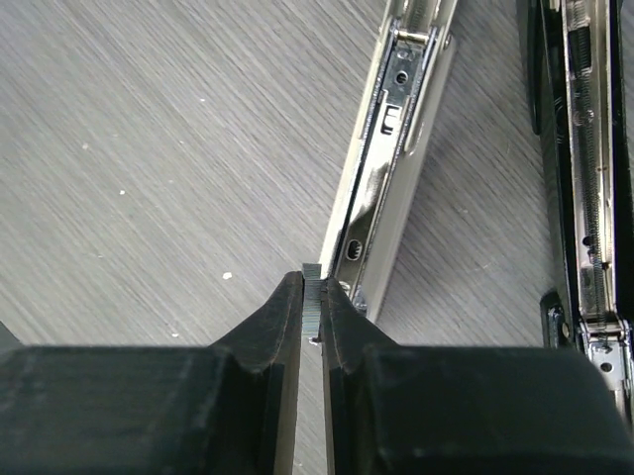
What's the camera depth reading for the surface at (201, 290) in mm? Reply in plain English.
The camera is separated from the surface at (201, 290) by 232 millimetres.

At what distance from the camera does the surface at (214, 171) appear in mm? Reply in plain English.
The estimated depth of the surface at (214, 171) from the camera is 207 millimetres.

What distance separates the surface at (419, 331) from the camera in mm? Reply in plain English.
The range from the camera to the surface at (419, 331) is 198 millimetres.

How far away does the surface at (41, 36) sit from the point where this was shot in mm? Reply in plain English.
From where the picture was taken, the surface at (41, 36) is about 215 millimetres away.

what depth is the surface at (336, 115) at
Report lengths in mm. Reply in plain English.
The depth of the surface at (336, 115) is 180 millimetres.

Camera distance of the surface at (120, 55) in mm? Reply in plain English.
From the viewpoint of this photo, the surface at (120, 55) is 204 millimetres away.

